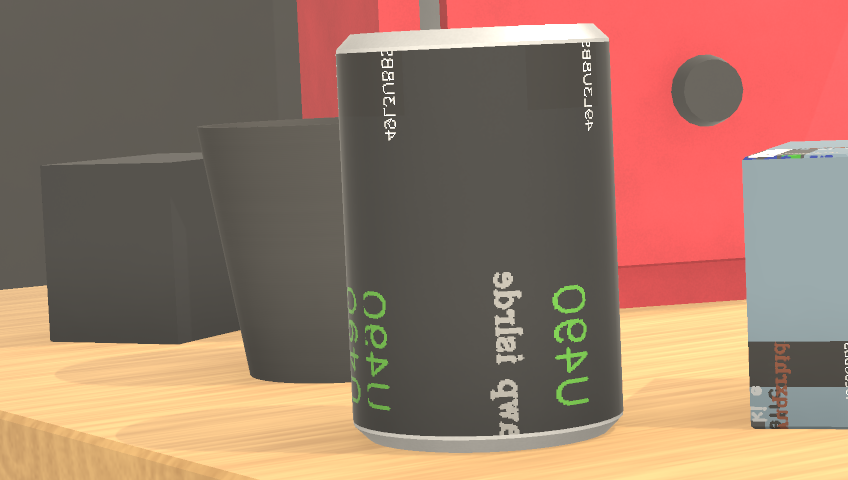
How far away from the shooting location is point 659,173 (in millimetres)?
889

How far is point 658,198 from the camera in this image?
0.890 m

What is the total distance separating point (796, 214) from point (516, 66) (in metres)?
0.086

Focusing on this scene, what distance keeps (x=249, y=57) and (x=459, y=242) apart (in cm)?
79.3

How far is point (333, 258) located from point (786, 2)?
26.8 cm

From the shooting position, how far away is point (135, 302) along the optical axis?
33.69 inches

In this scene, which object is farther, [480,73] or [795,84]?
[795,84]

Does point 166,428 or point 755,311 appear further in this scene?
point 166,428

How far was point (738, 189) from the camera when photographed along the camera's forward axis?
89.7 cm

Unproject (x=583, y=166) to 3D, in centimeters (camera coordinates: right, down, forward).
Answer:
(4.2, -1.9, 58.9)

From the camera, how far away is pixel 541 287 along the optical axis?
583 mm

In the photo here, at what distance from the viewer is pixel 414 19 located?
87.4 centimetres

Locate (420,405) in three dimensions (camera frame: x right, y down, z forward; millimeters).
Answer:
(-1, 43, 587)

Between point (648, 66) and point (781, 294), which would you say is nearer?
point (781, 294)

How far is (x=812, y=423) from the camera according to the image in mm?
600

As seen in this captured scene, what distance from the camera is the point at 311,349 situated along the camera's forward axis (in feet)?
2.382

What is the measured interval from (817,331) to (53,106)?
76.6 centimetres
